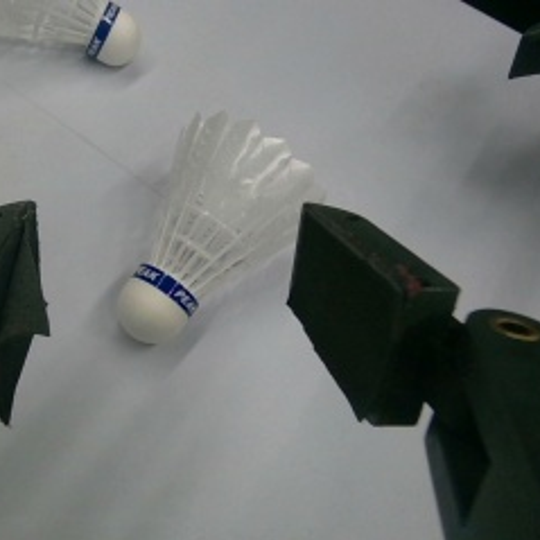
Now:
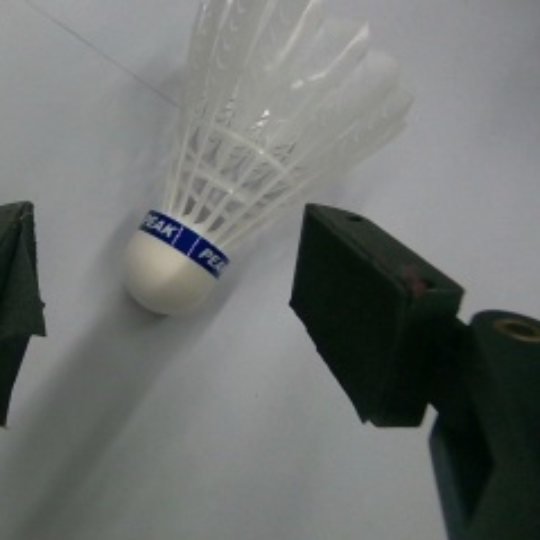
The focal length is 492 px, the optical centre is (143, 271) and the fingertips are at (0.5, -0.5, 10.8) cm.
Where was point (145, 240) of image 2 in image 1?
[136, 283]
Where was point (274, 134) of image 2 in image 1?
[230, 212]
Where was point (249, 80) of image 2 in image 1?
[212, 175]
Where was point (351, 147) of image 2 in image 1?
[284, 224]
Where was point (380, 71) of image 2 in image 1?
[300, 173]
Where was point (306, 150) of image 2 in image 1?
[252, 224]
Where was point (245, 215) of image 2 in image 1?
[209, 269]
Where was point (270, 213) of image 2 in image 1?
[227, 269]
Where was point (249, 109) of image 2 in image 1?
[213, 195]
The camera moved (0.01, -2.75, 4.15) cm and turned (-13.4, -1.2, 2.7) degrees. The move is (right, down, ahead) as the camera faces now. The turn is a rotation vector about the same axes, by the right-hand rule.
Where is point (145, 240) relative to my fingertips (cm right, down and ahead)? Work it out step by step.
In image 1: (136, 283)
Lens distortion: small
Without the rotation = (136, 283) rotated by (13.4, 1.2, -2.7) degrees = (144, 167)
Parallax in y = 167 − 240 = -73 px
Pixels from centre = 167 − 271 = -104 px
Depth = (focal length × move down − pixels from centre × move ahead) / parallax = (492 × (-2.75) − (-104) × 4.15) / (-73) = (-1353 − (-431.6)) / (-73) = -921.4 / (-73) = 12.6 cm
Right of the camera = (x − centre x) × depth / focal length = (145 − 143) × 12.6 / 492 = 0.1 cm
Down from the camera = (y − centre y) × depth / focal length = (240 − 271) × 12.6 / 492 = -0.8 cm
Offset = (right, down, depth) − fingertips = (0.1, -0.8, 12.6) − (0.5, -0.5, 10.8) = (-0.4, -0.3, 1.8) cm
Is that point where the fingertips would close? no
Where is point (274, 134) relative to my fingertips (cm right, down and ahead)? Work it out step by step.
In image 1: (230, 212)
Lens distortion: small
Without the rotation = (230, 212) rotated by (13.4, 1.2, -2.7) degrees = (240, 84)
Parallax in y = 84 − 134 = -50 px
Pixels from centre = 84 − 271 = -187 px
Depth = (focal length × move down − pixels from centre × move ahead) / parallax = (492 × (-2.75) − (-187) × 4.15) / (-50) = (-1353 − (-776.05)) / (-50) = -576.95 / (-50) = 11.5 cm
Right of the camera = (x − centre x) × depth / focal length = (274 − 143) × 11.5 / 492 = 3.1 cm
Down from the camera = (y − centre y) × depth / focal length = (134 − 271) × 11.5 / 492 = -3.2 cm
Offset = (right, down, depth) − fingertips = (3.1, -3.2, 11.5) − (0.5, -0.5, 10.8) = (2.6, -2.7, 0.7) cm
Is that point where the fingertips would close? no
